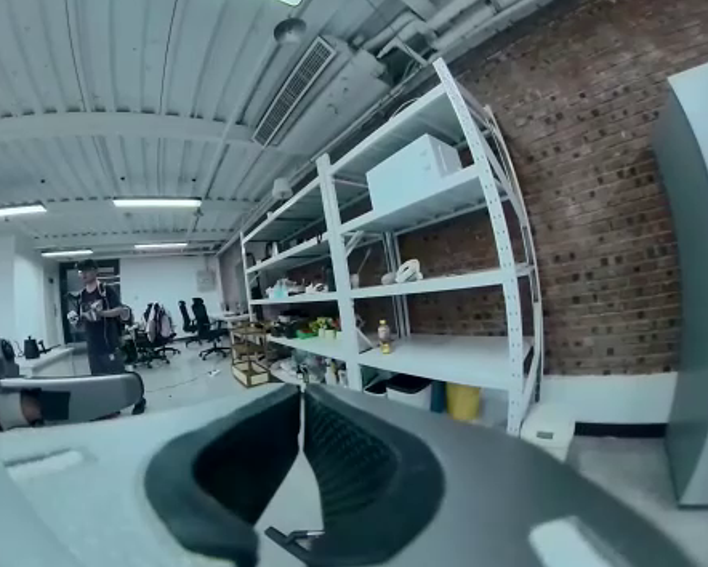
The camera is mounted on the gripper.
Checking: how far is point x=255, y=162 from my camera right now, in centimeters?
It's about 286.7 cm away.
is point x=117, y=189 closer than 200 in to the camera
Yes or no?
Yes.
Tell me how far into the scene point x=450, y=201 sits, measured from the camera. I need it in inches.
It's roughly 49.2 in from the lens.
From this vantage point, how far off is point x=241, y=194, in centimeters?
It's about 373.9 cm away.
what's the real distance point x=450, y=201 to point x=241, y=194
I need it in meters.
They're about 3.691 m apart.
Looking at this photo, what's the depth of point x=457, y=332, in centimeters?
Estimated at 172.7 cm.
